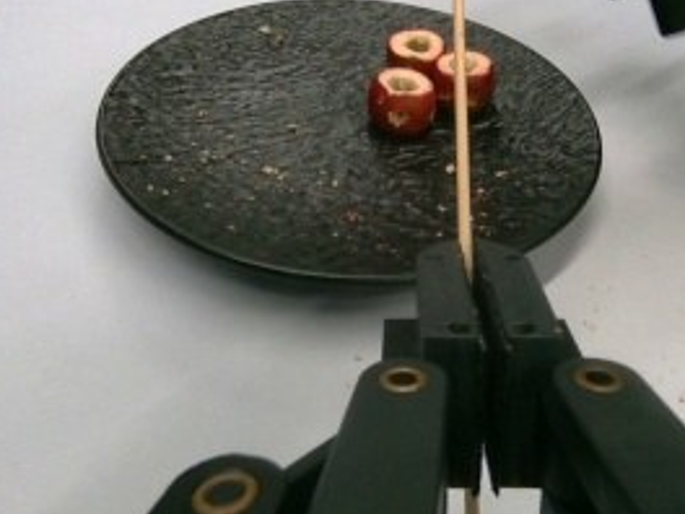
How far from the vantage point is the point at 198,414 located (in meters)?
0.170

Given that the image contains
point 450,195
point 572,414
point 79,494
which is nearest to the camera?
point 572,414

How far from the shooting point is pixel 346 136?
251 millimetres

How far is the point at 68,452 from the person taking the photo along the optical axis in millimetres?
163

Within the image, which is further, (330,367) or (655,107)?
(655,107)

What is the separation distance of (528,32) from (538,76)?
0.103 meters

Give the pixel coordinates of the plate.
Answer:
(250, 164)

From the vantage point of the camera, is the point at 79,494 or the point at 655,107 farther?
the point at 655,107

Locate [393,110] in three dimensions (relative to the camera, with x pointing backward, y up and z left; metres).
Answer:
(-0.243, 0.063, -0.022)

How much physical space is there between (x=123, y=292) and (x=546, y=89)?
8.07 inches

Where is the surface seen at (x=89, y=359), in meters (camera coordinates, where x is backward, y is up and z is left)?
(-0.183, -0.032, 0.077)

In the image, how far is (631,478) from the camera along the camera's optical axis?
5.1 centimetres

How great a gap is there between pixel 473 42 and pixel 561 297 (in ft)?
0.524

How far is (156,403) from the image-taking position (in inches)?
6.79

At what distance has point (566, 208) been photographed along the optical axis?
0.201 meters

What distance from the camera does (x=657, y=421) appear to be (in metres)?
0.058

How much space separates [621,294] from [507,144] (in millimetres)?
84

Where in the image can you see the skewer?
(460, 102)

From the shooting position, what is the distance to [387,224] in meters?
0.208
